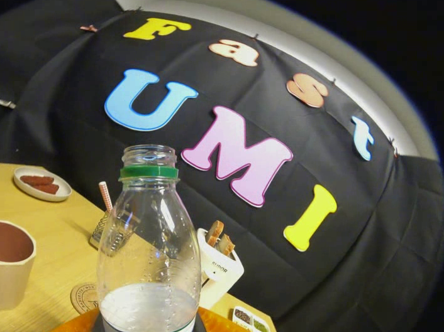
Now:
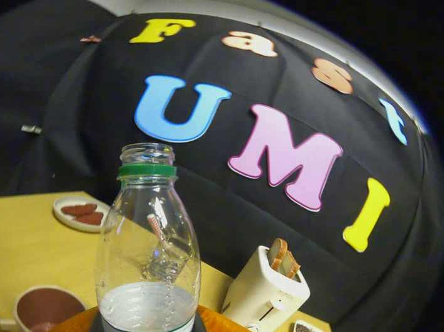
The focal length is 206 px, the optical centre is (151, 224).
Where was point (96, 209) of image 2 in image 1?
[53, 182]
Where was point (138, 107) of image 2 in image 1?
[110, 95]
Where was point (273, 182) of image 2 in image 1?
[220, 176]
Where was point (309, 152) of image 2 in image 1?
[259, 153]
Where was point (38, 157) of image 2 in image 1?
[6, 130]
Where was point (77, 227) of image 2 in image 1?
[33, 194]
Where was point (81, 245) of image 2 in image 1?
[33, 211]
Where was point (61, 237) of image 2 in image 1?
[19, 201]
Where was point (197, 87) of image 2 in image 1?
[168, 84]
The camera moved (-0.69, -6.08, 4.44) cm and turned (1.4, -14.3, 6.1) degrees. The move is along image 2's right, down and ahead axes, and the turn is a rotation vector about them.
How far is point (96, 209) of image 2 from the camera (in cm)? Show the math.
In image 1: (53, 182)
Lens distortion: too large to triangulate
Depth by eye ≈ 69.1 cm
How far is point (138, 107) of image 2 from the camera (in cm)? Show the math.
In image 1: (110, 95)
Lens distortion: too large to triangulate
Depth by eye ≈ 67.7 cm
